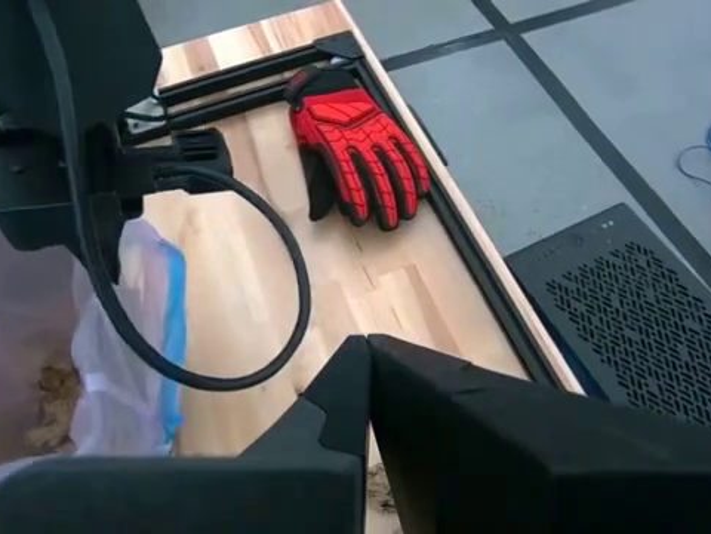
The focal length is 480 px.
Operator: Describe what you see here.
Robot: A red and black glove lies on a wooden surface beside black rails, with a translucent plastic bag to the left, a black cable looping across, and a grey floor with a dark perforated panel beyond.
Operator: Estimate the true distance between the red glove near column 360, row 135 and the point at column 587, row 310. Use centimeters.
Robot: The direct distance between the red glove near column 360, row 135 and the point at column 587, row 310 works out to 44.4 centimetres.
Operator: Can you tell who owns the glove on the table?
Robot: No, I can't tell from the photo who owns the glove.
Operator: depth of the red glove near column 360, row 135
Use centimeters.
Robot: The z-distance from the camera to the red glove near column 360, row 135 is 57.6 centimetres.
Operator: the point at column 461, row 144 vs the point at column 587, row 310, which is further away
Robot: Of the point at column 461, row 144 and the point at column 587, row 310, the more remote from the camera is the point at column 461, row 144.
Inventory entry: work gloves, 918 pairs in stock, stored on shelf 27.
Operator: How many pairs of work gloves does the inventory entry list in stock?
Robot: The entry lists 918 pairs of work gloves in stock.
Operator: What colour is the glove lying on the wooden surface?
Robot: Red and black
